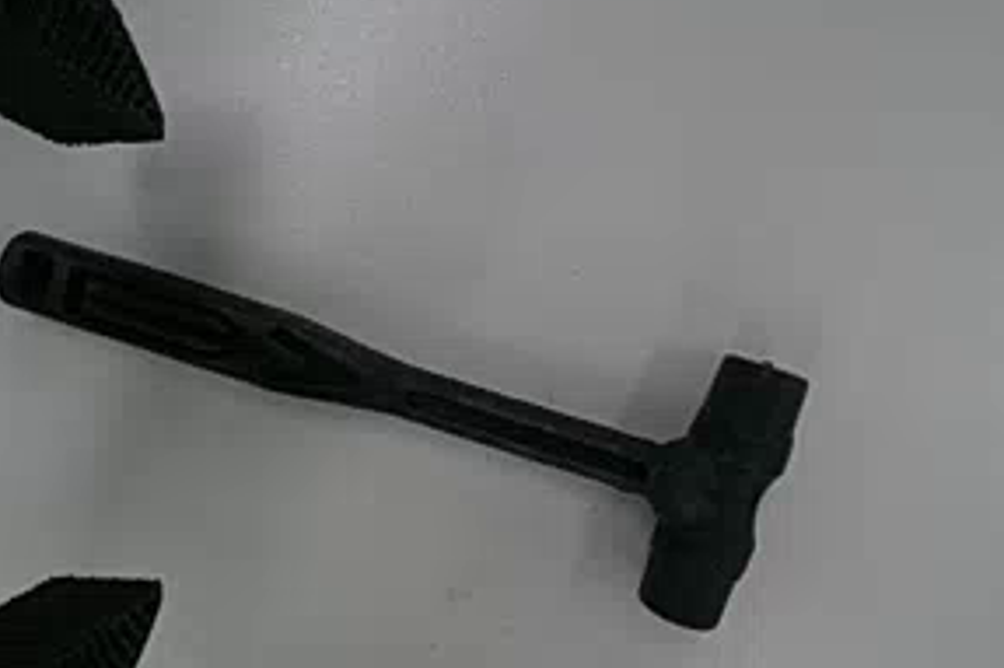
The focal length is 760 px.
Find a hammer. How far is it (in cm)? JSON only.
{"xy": [704, 477], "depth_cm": 19.0}
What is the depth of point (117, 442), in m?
0.213
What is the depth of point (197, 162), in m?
0.203
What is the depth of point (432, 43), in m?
0.197
